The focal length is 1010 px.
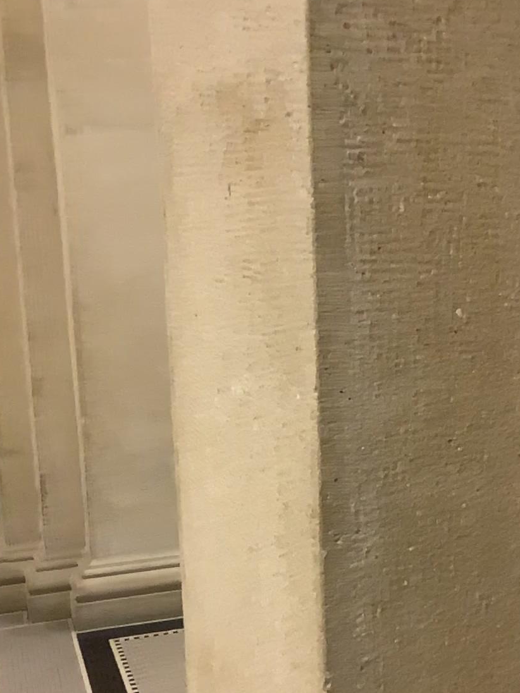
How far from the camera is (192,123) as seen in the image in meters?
0.96

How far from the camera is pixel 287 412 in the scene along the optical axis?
28.4 inches

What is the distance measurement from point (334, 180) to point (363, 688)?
352 mm

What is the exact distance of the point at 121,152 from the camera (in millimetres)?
4174

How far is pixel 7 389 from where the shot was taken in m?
4.40

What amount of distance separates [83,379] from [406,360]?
145 inches

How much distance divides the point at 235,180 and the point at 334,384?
223 mm

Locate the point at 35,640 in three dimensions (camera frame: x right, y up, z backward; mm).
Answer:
(-925, -1213, -4133)

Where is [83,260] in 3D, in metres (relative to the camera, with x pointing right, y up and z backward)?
(-0.73, 0.35, -4.24)

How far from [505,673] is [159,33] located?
0.69m

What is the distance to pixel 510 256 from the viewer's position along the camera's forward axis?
2.29ft

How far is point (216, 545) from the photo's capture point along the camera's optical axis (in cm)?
100

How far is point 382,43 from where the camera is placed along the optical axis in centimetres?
66

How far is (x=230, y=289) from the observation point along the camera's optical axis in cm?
86

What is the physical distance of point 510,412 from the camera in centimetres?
71

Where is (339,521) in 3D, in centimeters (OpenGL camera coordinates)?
(5, -12, -68)
